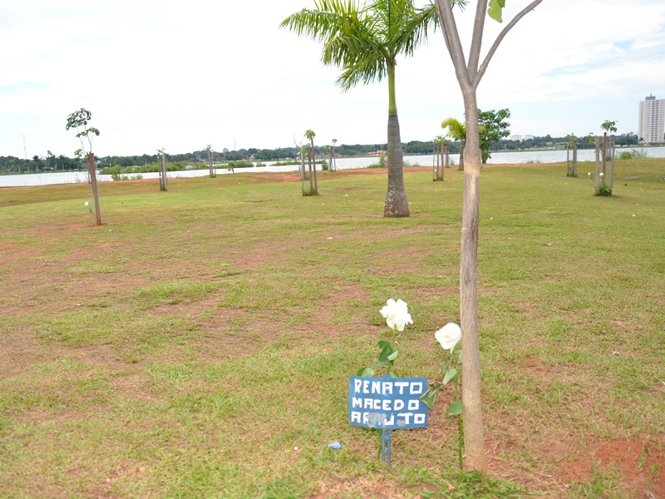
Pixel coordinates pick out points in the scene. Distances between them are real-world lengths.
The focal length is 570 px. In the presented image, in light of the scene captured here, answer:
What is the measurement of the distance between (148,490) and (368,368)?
1.26 m

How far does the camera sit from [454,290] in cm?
638

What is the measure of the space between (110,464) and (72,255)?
7.29 m

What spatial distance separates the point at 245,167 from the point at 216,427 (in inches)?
2664

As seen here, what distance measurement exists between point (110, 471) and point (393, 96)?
11.9 metres

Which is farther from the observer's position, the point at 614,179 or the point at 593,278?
the point at 614,179

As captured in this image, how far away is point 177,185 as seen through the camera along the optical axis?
106ft

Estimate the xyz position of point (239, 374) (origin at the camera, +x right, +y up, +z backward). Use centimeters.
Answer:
(-67, -91, -415)

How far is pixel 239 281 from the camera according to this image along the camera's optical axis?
7.09 metres

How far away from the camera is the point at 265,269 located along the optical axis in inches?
308

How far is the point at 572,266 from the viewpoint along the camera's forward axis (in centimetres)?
742

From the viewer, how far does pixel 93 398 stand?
383 cm

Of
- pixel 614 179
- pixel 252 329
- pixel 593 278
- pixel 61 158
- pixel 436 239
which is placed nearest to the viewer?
pixel 252 329

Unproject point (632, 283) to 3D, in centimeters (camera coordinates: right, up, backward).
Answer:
(338, -38, -643)

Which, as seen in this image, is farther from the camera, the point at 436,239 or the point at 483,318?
the point at 436,239

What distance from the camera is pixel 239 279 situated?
7.29 m

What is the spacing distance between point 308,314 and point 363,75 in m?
9.67

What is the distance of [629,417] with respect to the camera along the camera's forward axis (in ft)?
11.3

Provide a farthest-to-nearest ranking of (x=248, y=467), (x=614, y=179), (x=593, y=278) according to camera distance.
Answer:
1. (x=614, y=179)
2. (x=593, y=278)
3. (x=248, y=467)

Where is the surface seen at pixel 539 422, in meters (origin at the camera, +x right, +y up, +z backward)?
(1.24, -1.03, -3.43)

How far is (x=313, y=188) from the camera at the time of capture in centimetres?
2189

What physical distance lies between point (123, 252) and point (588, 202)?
41.2 ft

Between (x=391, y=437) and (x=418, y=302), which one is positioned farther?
(x=418, y=302)
